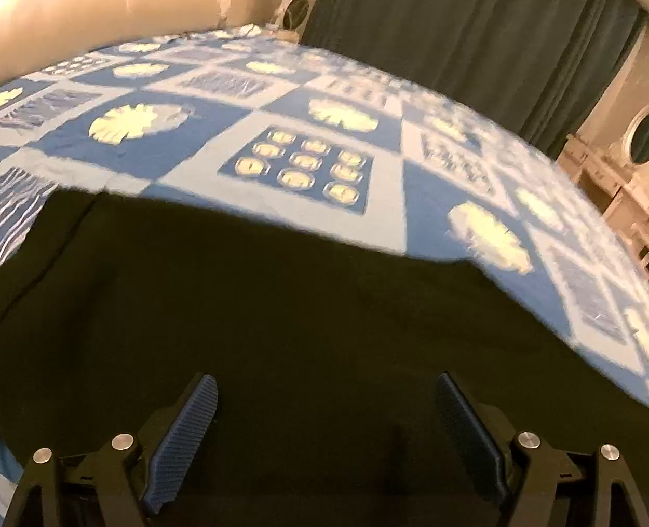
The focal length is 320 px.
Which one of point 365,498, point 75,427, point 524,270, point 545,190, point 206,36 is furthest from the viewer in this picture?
point 206,36

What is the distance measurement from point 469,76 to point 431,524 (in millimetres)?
3041

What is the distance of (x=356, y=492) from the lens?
0.384ft

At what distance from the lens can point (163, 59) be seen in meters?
0.584

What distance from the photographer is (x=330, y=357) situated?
0.526ft

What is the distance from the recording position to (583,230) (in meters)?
0.604

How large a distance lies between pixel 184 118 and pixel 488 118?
2903 millimetres

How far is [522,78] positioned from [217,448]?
3.231 m

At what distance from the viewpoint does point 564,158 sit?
7.348 feet

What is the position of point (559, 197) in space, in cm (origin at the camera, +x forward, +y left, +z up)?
(72.7, -67.7, 20.7)

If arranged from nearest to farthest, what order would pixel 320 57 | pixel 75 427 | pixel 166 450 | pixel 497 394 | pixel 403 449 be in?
pixel 166 450
pixel 75 427
pixel 403 449
pixel 497 394
pixel 320 57

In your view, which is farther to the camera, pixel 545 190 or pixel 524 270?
pixel 545 190

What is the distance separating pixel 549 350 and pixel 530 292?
3.24 inches

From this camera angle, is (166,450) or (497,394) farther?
(497,394)

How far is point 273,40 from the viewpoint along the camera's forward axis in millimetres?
1251

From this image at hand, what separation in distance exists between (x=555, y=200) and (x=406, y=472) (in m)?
0.847

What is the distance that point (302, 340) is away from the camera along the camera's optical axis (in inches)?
6.35

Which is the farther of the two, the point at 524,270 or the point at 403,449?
the point at 524,270

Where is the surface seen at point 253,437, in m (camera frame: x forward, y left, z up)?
(0.121, 0.031, -0.075)

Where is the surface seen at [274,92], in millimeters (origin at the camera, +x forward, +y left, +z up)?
(522, 91, 317)

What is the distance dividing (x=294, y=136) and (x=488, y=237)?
271 mm

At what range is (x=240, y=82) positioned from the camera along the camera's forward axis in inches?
20.83

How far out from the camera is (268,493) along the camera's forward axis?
106mm
